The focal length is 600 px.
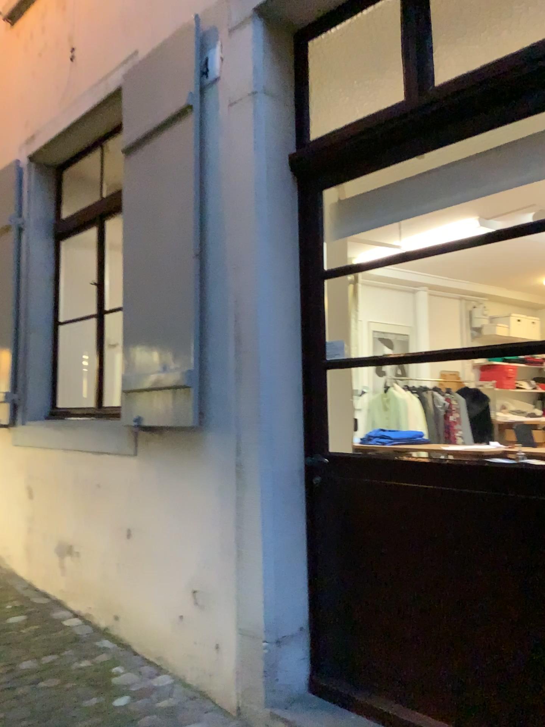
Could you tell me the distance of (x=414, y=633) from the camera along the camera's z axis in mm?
2029

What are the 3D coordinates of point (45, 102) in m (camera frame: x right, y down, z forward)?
(-1.49, -1.67, 3.98)

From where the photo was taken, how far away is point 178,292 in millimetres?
2588

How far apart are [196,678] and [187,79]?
254cm

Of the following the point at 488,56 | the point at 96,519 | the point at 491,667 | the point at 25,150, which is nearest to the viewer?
the point at 491,667

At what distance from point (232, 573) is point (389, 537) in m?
0.67

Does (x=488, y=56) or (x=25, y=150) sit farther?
(x=25, y=150)

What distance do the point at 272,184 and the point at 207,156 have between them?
352mm

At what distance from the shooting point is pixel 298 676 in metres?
2.30

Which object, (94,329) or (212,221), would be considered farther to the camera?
(94,329)

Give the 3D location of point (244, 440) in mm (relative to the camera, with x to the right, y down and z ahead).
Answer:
(-107, 331, 2367)

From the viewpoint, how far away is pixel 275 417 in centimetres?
231

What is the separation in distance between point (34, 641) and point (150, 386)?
1.37 m

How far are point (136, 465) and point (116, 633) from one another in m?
0.83

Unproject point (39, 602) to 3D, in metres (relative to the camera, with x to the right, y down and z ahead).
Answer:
(-1.29, 1.37, 3.37)

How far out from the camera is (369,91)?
230 cm

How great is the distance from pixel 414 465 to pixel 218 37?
6.39 ft

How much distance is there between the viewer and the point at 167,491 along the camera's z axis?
272 cm

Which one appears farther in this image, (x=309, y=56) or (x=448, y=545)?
(x=309, y=56)

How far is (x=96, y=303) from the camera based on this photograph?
147 inches

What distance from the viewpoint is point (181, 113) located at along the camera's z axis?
265 cm

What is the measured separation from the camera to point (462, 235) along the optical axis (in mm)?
1999

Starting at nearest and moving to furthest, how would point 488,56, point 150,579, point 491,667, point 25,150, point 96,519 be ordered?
point 491,667 < point 488,56 < point 150,579 < point 96,519 < point 25,150
